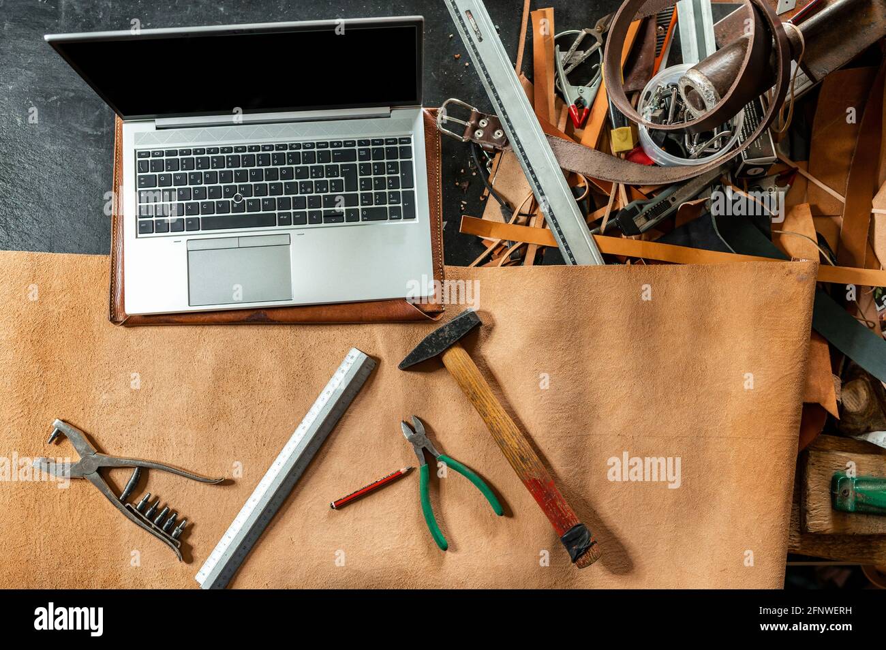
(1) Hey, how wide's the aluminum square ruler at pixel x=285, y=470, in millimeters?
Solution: I'd estimate 34 millimeters.
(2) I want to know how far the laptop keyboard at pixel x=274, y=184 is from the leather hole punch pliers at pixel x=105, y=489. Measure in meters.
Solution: The distance is about 0.397 meters.
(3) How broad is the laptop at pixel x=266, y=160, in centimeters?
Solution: It measures about 33.2 centimeters.
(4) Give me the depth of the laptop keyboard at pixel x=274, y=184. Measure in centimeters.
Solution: The camera is 83.0 centimeters from the laptop keyboard at pixel x=274, y=184.
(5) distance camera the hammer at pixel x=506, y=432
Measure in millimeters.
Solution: It's 808 millimeters away.
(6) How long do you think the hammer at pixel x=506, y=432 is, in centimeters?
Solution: Roughly 31.3 centimeters at its longest.
